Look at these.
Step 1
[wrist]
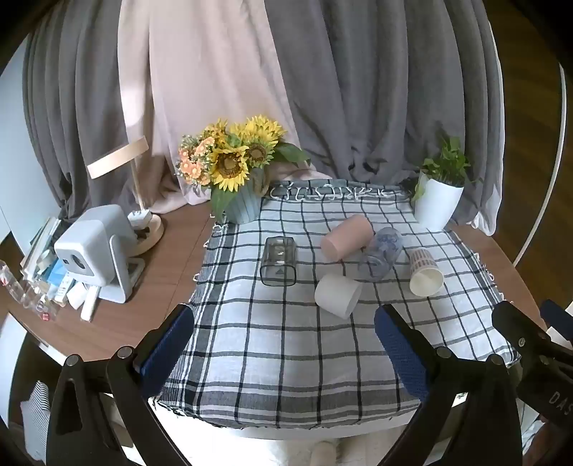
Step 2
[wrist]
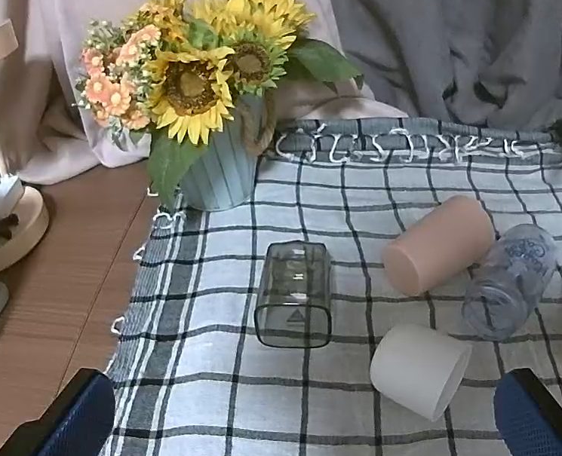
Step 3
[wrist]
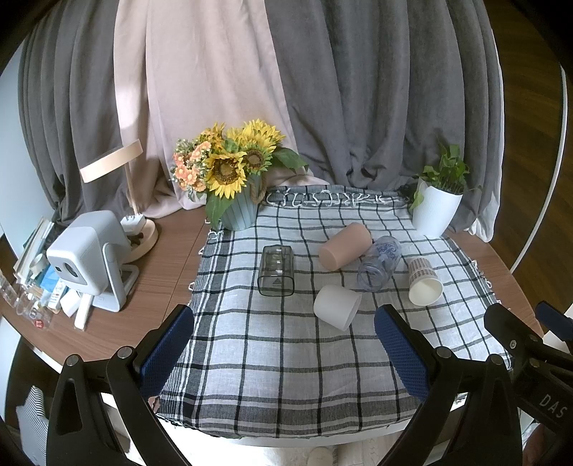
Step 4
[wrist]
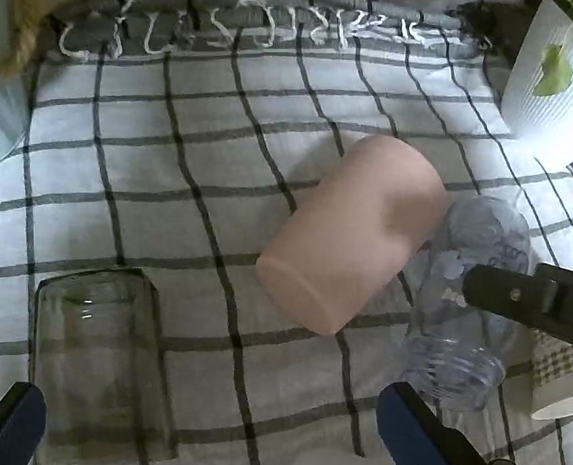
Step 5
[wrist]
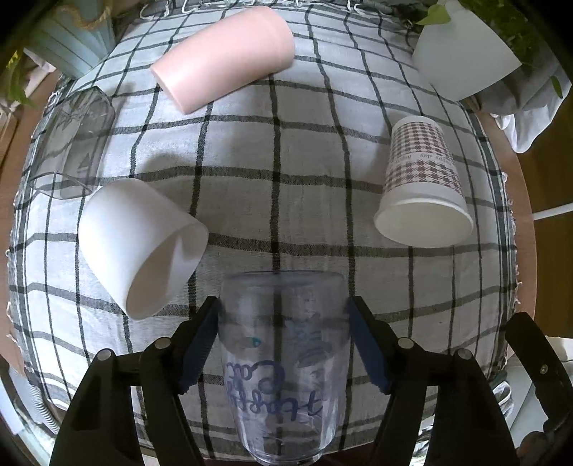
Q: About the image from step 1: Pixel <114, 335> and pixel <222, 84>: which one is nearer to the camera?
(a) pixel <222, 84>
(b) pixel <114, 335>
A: b
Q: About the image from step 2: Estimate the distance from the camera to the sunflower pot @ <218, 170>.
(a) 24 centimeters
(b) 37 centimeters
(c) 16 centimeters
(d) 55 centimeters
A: d
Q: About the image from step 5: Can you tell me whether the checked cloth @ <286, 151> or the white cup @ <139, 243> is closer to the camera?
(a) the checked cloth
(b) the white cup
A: b
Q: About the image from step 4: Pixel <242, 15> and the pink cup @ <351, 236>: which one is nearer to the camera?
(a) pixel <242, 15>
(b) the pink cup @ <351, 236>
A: b
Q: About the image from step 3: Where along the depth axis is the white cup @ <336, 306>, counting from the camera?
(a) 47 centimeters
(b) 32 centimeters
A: b
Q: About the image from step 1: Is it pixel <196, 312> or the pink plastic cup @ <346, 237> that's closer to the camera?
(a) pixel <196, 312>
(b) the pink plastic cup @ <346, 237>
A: a
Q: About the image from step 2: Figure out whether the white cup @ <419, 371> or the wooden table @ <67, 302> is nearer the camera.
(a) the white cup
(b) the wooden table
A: a
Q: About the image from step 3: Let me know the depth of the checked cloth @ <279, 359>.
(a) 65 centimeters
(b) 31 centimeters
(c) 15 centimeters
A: b
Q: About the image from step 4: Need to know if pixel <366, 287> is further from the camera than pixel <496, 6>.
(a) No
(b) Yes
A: a
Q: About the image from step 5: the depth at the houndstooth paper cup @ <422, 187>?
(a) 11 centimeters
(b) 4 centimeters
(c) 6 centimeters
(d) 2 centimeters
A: a
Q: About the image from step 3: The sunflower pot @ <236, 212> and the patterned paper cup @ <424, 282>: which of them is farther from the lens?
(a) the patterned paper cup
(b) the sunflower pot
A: b
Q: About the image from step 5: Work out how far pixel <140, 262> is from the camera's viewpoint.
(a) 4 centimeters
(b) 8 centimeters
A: b
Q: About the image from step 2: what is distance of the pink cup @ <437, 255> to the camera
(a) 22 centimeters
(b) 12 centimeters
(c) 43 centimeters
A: c
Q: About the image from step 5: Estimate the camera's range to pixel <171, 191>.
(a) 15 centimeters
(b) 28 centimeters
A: a
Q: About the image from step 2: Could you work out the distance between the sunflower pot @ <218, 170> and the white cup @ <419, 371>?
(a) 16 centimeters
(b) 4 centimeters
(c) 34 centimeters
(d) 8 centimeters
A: c
